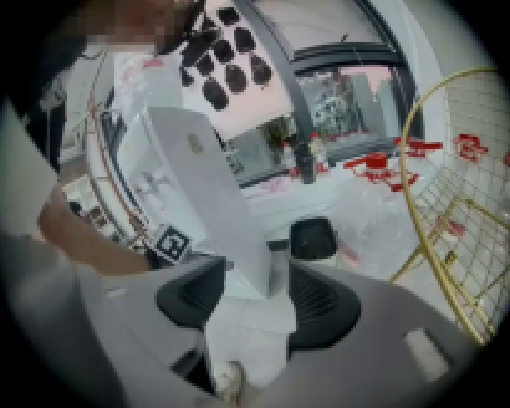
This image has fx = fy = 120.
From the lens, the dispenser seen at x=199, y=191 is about 311 mm away.
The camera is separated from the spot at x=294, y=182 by 651 mm.
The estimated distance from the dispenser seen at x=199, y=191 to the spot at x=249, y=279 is 366 mm.
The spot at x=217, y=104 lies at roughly 702 mm from the camera.
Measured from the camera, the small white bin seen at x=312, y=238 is 560 mm away.
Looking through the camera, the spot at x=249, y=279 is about 425 mm away.
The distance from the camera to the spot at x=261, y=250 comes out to 605 mm.
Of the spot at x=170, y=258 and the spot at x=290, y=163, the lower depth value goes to the spot at x=170, y=258.
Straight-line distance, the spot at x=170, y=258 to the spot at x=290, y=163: 654 mm.
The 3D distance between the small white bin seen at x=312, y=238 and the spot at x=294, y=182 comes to 309 mm.
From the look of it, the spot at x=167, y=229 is 205 mm from the camera.
